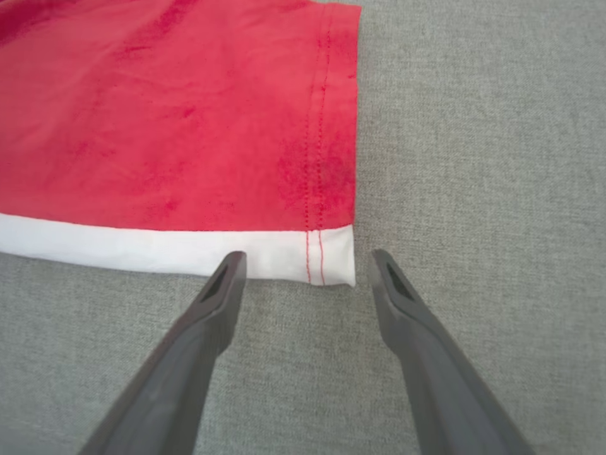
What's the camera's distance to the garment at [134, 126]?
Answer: 14.2 centimeters or so.
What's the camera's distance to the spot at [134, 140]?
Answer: 14.1 centimeters or so.
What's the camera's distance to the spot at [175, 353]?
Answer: 6.9 centimeters or so.
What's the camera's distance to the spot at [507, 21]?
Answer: 14.3 centimeters or so.
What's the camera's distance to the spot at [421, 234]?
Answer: 11.5 centimeters or so.
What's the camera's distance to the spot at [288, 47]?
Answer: 13.8 centimeters or so.
